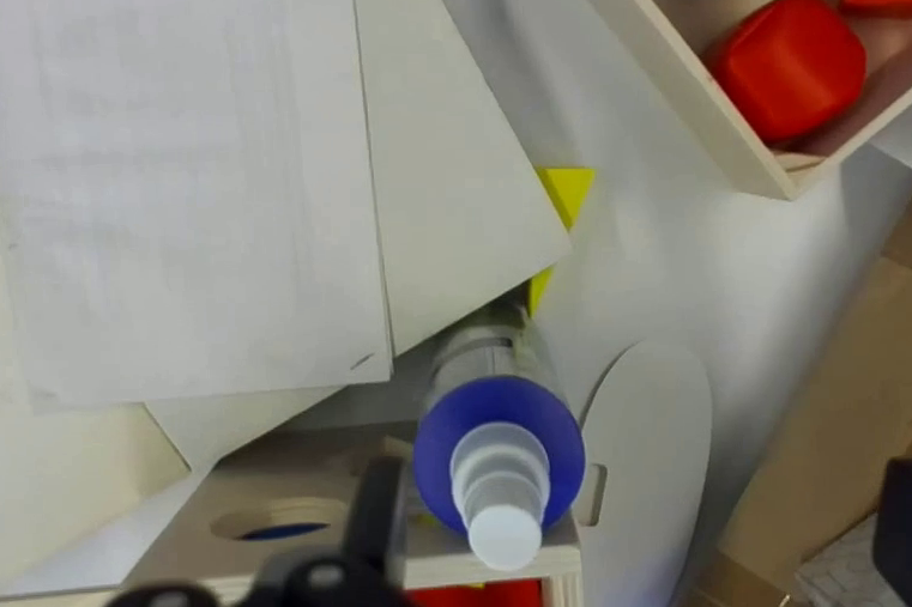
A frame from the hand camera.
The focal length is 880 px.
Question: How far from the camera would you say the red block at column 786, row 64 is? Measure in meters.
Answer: 0.321 m.

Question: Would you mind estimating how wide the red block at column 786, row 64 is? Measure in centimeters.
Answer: 4.8 cm.

